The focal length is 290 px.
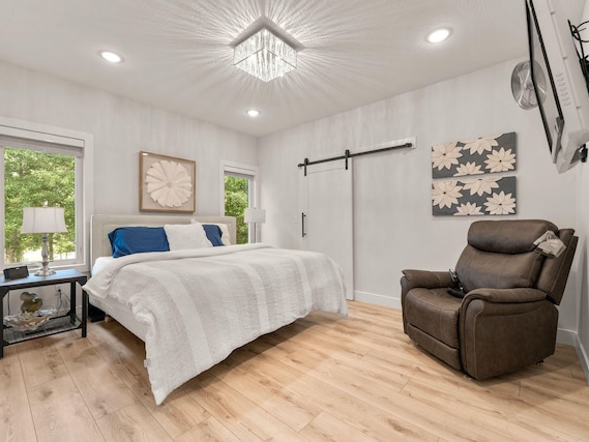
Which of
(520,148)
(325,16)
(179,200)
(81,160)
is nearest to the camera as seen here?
(325,16)

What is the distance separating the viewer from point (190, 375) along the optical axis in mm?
1782

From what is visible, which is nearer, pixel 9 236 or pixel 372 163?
pixel 9 236

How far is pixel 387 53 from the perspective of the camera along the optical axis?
2.68m

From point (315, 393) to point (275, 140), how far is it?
4.08 metres

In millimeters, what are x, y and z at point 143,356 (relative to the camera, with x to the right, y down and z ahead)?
(-1203, 1078, 2284)

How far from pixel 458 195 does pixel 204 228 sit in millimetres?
3072

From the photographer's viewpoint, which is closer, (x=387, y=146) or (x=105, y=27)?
(x=105, y=27)

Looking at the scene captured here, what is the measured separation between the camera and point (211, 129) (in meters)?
4.52

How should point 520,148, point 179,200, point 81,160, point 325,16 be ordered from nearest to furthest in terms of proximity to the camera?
point 325,16
point 520,148
point 81,160
point 179,200

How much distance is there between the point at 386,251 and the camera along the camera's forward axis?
367cm

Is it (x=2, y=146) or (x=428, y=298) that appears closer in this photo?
(x=428, y=298)

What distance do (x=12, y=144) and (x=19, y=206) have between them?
622 mm

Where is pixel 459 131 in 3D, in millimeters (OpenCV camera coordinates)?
(1778, -963, 3123)

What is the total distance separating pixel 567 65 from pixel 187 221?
12.9ft

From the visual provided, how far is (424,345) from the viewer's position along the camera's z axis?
7.25 feet

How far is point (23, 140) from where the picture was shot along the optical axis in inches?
115

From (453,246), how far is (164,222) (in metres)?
3.53

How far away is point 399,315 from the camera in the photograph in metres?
3.26

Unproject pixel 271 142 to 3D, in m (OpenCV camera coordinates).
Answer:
(-0.40, -1.39, 5.07)

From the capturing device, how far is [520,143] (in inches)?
108

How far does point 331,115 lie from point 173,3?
2608 mm

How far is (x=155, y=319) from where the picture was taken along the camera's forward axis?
173 cm
